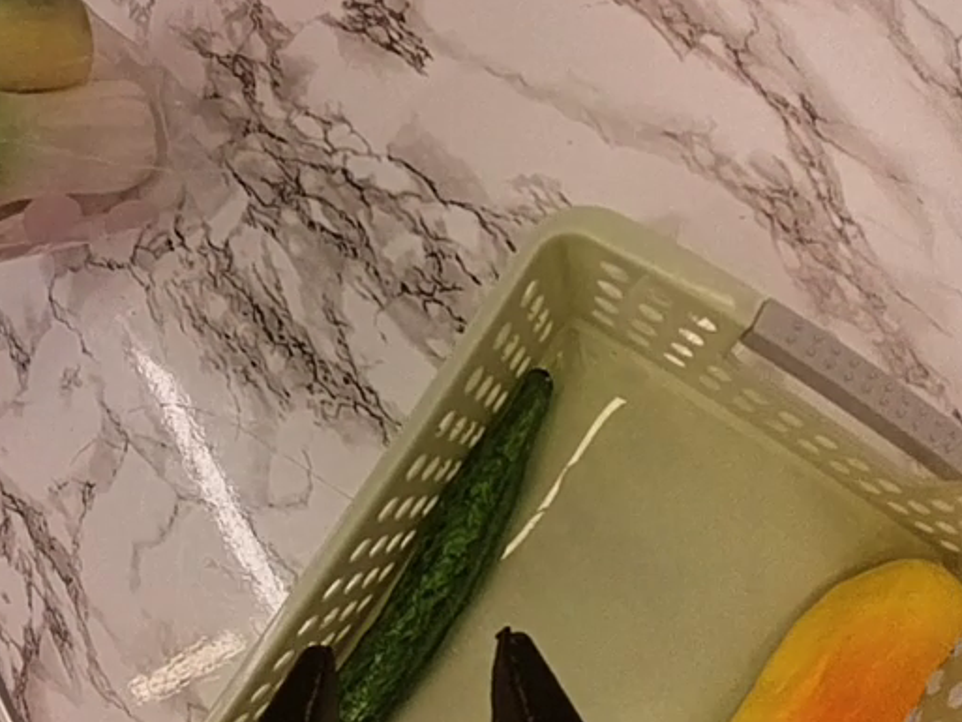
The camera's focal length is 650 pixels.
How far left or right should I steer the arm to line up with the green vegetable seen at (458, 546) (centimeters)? 2.0cm right
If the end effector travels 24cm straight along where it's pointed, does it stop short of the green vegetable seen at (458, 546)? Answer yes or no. no
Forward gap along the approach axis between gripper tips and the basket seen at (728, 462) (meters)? 0.114m
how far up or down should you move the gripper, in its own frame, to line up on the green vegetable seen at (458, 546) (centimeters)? 6.8cm down
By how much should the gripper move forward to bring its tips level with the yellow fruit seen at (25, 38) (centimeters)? 19.1cm
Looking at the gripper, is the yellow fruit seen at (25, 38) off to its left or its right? left
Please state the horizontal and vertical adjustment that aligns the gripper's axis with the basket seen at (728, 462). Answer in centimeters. 12.2cm right, 4.7cm down
